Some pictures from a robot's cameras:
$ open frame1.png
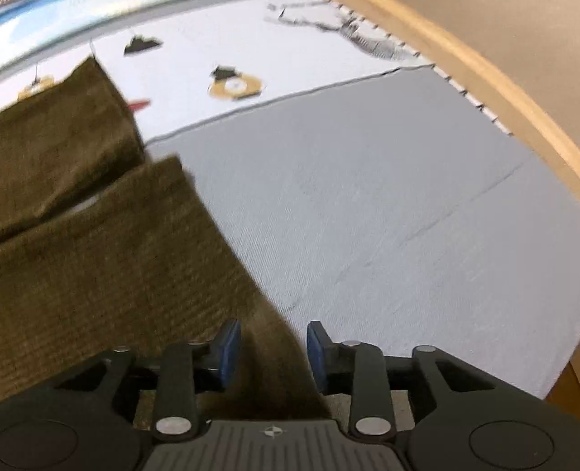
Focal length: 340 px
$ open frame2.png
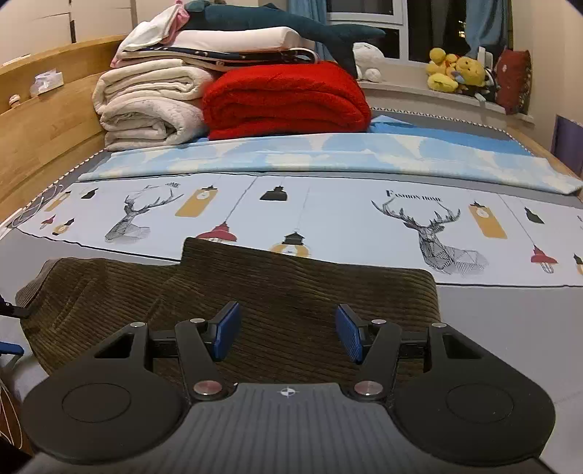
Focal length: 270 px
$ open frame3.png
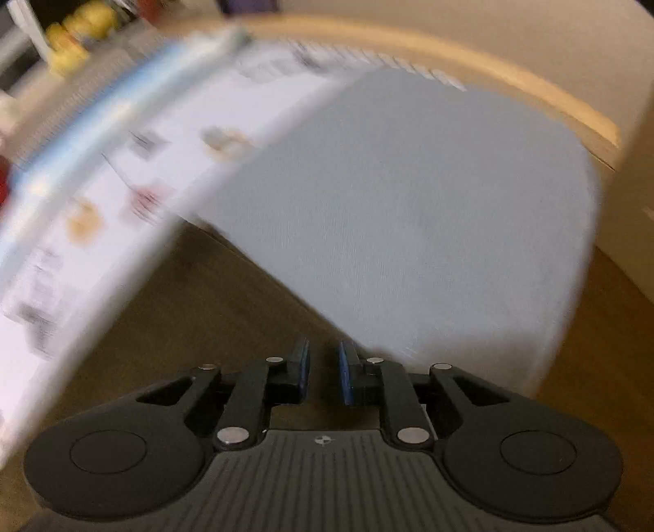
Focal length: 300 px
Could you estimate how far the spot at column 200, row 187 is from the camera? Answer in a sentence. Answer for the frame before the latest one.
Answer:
It's about 644 millimetres away.
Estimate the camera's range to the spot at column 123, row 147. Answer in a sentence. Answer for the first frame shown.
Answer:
I'd say 268 millimetres.
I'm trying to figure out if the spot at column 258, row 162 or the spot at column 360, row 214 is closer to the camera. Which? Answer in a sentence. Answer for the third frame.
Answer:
I'd say the spot at column 360, row 214.
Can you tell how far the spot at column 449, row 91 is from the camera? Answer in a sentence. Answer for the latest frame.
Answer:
It's about 328 millimetres away.
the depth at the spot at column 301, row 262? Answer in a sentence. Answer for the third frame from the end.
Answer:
The depth is 254 millimetres.
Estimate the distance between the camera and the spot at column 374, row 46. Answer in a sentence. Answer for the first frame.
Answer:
It's about 481 millimetres away.
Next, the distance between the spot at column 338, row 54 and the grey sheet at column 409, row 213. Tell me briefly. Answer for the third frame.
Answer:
About 388 millimetres apart.
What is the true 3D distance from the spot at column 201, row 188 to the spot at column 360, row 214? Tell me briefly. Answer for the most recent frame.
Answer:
Close to 190 millimetres.
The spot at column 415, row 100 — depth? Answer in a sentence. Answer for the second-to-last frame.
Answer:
It's roughly 1130 millimetres from the lens.
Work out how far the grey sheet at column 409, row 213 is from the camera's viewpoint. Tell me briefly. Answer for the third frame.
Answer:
246 millimetres or so.
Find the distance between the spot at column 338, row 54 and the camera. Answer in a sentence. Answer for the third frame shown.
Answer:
That's 435 millimetres.
